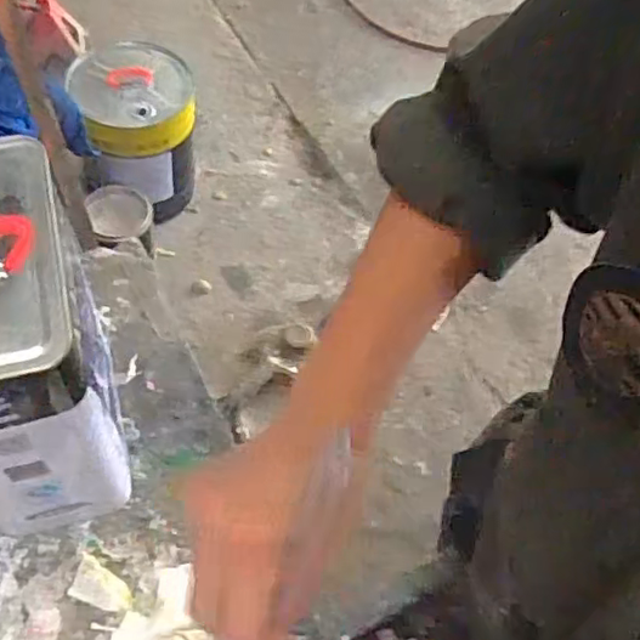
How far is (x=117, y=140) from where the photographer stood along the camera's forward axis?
147.1 centimetres

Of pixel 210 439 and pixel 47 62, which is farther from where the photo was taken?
pixel 47 62

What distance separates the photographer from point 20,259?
40.7 cm

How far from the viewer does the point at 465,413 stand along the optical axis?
155.5cm

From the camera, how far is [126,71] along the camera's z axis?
5.027 ft

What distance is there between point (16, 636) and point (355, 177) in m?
1.55

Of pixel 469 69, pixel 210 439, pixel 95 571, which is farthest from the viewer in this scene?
pixel 210 439

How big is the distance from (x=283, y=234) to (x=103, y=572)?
1283 mm

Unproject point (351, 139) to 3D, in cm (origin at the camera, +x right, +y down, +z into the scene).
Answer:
(8.7, -50.0, 196.1)

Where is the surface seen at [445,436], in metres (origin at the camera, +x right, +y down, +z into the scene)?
(0.260, 0.239, 1.518)

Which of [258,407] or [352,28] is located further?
[352,28]

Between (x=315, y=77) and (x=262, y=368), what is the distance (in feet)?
3.85

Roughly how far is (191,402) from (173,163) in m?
1.06

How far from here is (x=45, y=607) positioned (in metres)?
0.55

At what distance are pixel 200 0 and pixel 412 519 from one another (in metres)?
1.69

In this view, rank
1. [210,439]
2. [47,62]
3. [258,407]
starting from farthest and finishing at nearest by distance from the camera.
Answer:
[47,62]
[258,407]
[210,439]

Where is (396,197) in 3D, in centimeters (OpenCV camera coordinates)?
(4.4, -7.1, 41.1)

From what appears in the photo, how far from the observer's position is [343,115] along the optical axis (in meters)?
1.99

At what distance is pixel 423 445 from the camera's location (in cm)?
150.8

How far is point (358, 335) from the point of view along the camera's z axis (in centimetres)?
39.4

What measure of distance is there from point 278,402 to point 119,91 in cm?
77.9

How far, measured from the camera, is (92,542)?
1.900 feet

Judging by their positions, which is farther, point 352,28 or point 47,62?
point 352,28
